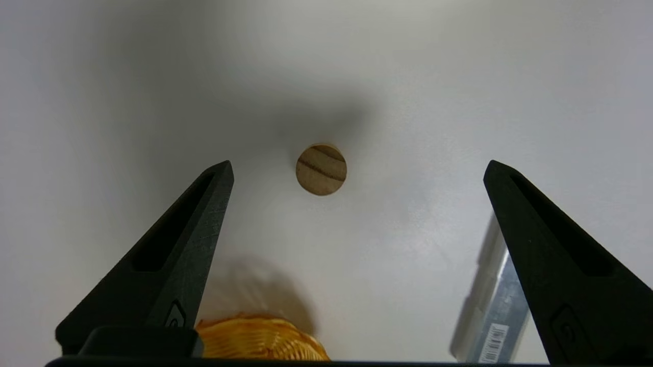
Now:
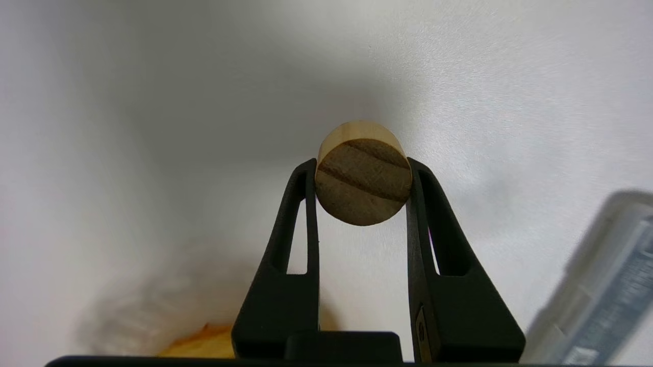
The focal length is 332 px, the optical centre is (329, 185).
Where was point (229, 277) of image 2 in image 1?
[225, 277]
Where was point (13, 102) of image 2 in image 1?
[80, 141]
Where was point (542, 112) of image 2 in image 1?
[443, 148]
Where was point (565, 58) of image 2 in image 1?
[452, 114]
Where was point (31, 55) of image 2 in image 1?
[102, 109]
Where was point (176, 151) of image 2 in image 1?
[194, 176]
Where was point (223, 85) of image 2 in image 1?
[232, 130]
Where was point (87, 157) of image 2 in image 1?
[126, 181]
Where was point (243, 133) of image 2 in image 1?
[244, 163]
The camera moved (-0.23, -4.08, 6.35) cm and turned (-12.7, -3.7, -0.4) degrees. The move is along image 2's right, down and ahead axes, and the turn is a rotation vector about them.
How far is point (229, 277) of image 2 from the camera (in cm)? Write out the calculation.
Match in image 1: (225, 277)
Lens distortion: small
With the camera's turn undone = (225, 277) rotated by (12.7, 3.7, 0.4) degrees = (251, 200)
Shift in y = 200 - 277 = -77 px
Pixels from centre = 200 - 185 = 15 px
Depth = (focal length * move down - pixels from centre * move ahead) / shift = (332 * (-4.08) - 15 * 6.35) / (-77) = (-1354.56 - 95.25) / (-77) = -1449.81 / (-77) = 18.8 cm
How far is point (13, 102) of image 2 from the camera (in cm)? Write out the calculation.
Match in image 1: (80, 141)
Lens distortion: small
With the camera's turn undone = (80, 141) rotated by (12.7, 3.7, 0.4) degrees = (100, 65)
Shift in x = 100 - 13 = 87 px
Pixels from centre = 100 - 329 = -229 px
Depth = (focal length * move right - pixels from centre * move ahead) / shift = (332 * (-0.23) - (-229) * 6.35) / 87 = (-76.36 - (-1454.15)) / 87 = 1377.79 / 87 = 15.8 cm
